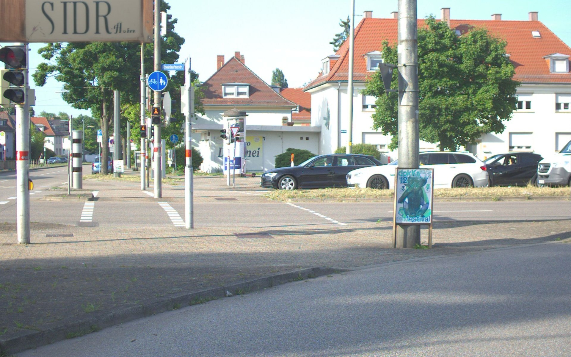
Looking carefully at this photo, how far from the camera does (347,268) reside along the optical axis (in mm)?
13378

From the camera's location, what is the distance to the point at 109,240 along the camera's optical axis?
1692 cm

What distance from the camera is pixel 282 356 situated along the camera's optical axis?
7693 millimetres

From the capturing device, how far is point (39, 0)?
16.0 m

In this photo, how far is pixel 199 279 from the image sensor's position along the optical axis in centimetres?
1119

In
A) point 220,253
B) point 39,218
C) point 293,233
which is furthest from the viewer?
point 39,218

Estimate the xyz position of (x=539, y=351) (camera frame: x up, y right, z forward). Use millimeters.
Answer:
(-1400, 2042, 8129)

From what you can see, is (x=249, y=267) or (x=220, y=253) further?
(x=220, y=253)

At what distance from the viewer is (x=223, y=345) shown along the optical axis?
8027 millimetres

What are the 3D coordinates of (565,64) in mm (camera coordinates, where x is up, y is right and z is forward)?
(7964, 20409, 73857)

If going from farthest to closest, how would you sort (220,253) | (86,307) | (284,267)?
(220,253), (284,267), (86,307)

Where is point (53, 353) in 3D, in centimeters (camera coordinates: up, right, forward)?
(-132, -171, 760)

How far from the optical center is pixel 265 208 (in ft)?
85.7

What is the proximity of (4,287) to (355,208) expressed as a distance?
1716cm

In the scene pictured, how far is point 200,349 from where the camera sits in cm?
782

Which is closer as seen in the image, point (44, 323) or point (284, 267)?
point (44, 323)

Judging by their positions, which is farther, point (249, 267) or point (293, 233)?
point (293, 233)

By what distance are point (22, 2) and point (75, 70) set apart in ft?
168

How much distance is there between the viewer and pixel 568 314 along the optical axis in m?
10.0

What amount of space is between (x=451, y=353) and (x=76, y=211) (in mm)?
17992

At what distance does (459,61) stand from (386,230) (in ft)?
127

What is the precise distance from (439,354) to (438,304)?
2.69 metres

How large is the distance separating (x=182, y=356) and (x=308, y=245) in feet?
29.3
